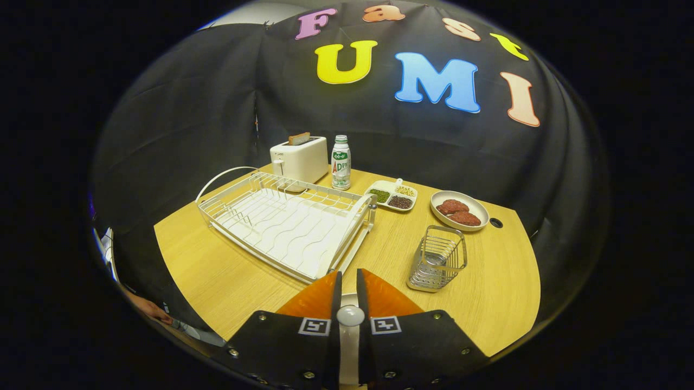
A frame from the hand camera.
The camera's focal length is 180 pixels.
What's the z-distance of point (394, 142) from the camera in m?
0.624m
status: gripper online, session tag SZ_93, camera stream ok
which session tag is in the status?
SZ_93
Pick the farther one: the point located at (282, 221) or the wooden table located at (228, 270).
The point located at (282, 221)
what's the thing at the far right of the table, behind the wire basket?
It's a light-coloured dish holding reddish-brown patties.
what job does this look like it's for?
probably food prep or kitchen tidying
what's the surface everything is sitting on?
a light wooden table
